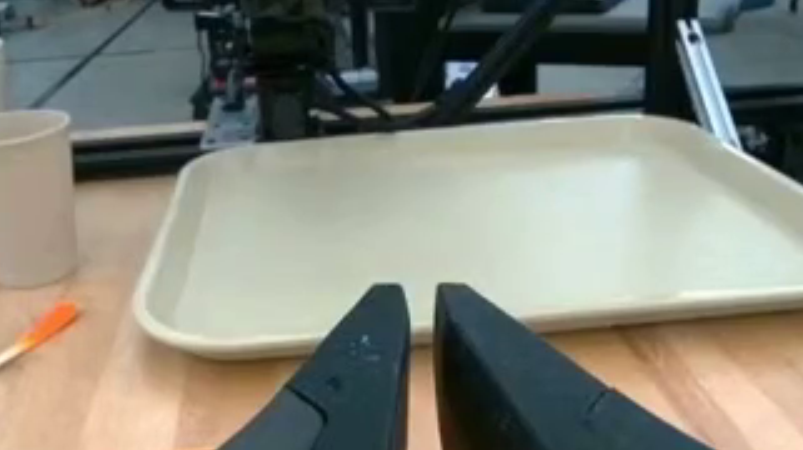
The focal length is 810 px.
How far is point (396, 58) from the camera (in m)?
1.03
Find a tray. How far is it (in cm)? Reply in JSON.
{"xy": [599, 218], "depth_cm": 58.1}
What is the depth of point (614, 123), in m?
0.73
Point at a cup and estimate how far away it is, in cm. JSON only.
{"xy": [11, 148], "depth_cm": 50.5}
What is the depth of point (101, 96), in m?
3.99
